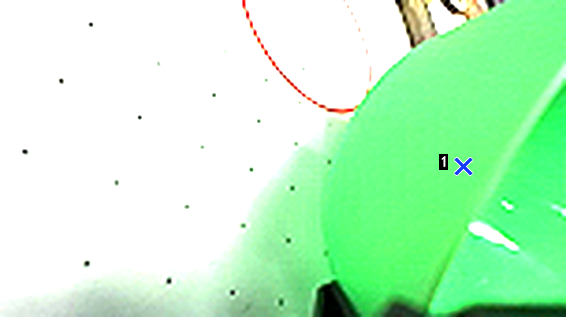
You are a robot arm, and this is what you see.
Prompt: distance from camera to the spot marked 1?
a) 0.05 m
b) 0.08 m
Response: b

